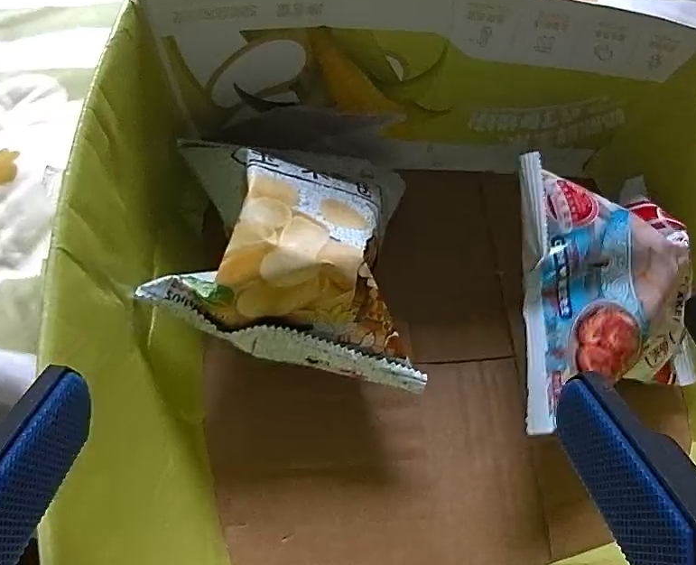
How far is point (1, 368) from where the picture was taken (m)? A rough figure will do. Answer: 0.41 metres
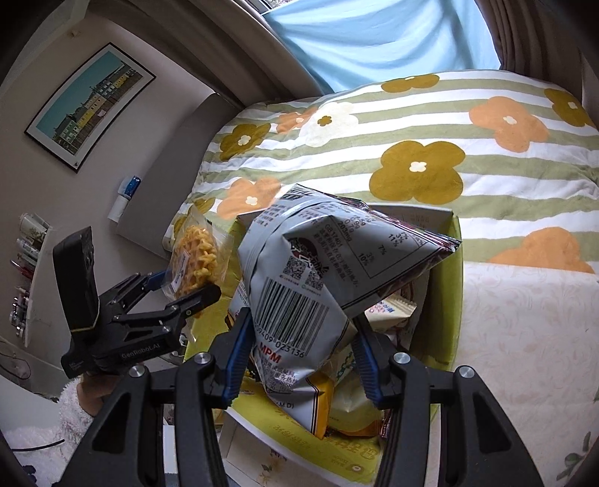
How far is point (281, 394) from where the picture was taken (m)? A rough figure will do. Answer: 0.10 metres
